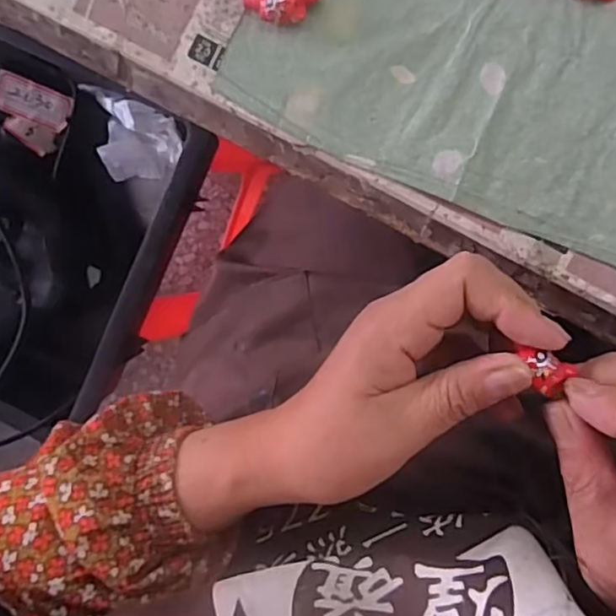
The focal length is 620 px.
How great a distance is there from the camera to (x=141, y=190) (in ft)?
1.98

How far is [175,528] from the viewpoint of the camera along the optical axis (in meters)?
0.31

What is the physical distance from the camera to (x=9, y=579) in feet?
1.03

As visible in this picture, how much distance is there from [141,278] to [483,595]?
1.247ft

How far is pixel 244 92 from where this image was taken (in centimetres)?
31.2

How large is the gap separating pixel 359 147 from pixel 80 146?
0.35 meters

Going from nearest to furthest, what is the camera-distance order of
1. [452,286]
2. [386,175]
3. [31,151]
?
1. [452,286]
2. [386,175]
3. [31,151]

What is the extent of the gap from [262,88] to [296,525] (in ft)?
0.74

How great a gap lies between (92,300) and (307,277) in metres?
0.28

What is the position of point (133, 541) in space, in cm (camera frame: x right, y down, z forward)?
(-7.8, 10.4, 31.0)

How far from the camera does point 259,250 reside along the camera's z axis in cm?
49.1

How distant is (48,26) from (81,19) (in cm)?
2.4

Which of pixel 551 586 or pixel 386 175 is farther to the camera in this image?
pixel 386 175

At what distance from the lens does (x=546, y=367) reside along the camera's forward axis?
0.25m

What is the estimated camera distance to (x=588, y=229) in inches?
11.47

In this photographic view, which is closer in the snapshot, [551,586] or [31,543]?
[551,586]

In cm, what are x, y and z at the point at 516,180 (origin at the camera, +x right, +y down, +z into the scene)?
(10.4, -6.4, 29.5)

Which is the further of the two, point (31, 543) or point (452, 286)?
point (31, 543)

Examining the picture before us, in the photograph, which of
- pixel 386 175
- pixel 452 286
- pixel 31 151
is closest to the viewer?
pixel 452 286

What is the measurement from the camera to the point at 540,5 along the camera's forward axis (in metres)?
0.28

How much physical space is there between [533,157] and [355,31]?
10.9cm

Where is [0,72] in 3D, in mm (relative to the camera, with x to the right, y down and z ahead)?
(-264, -207, 549)

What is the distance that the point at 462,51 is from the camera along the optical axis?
0.947ft
